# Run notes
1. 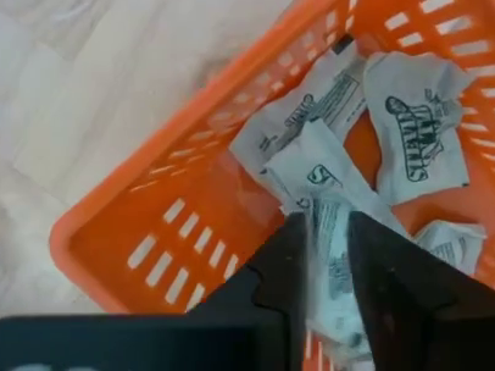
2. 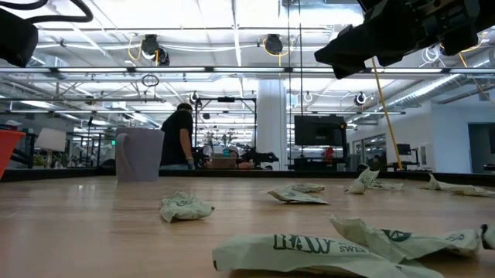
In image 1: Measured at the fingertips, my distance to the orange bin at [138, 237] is 50 mm.
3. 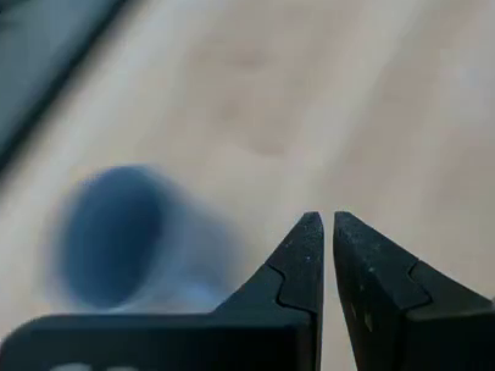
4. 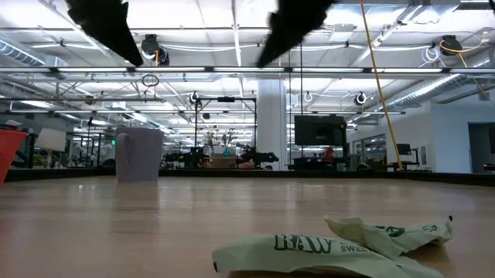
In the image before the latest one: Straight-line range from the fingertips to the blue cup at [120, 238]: 188 mm.
